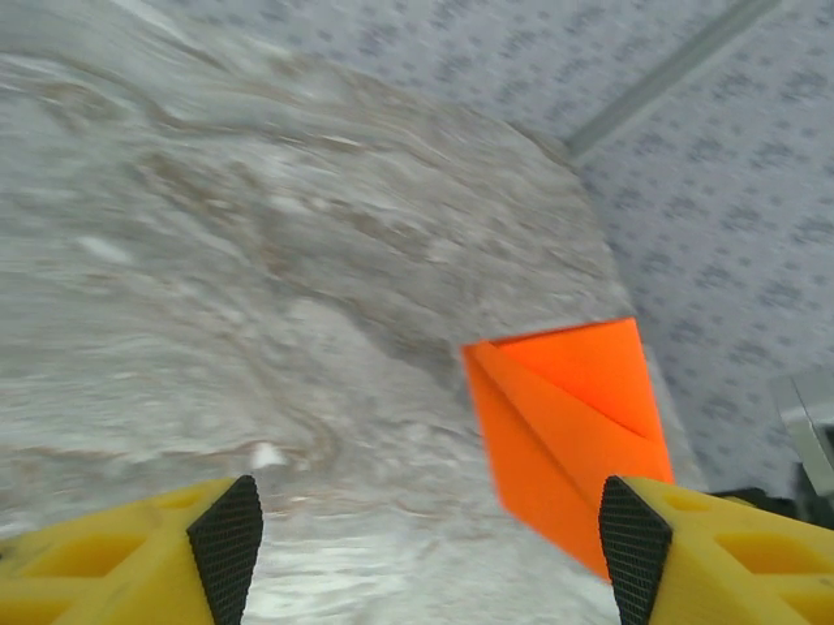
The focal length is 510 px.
### Can you tell me the distance from the gripper's fingers to the orange paper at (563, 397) in cm?
16.7 cm

